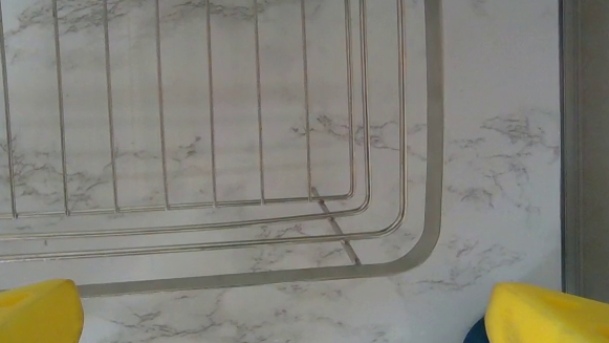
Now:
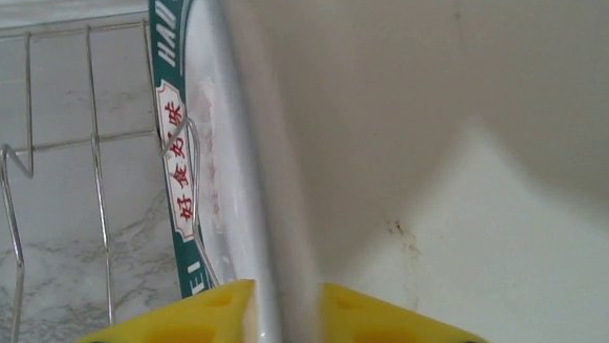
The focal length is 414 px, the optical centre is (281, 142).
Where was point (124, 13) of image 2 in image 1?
out of view
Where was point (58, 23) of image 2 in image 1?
out of view
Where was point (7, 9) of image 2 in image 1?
out of view
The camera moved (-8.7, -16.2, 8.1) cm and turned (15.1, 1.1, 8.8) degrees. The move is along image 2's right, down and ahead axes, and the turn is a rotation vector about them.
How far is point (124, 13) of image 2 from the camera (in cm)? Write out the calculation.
Match in image 1: out of view, so can't triangulate
Depth by eye ≈ 23.2 cm
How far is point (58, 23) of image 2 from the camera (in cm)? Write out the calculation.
Match in image 1: out of view, so can't triangulate
Depth by eye ≈ 22.9 cm
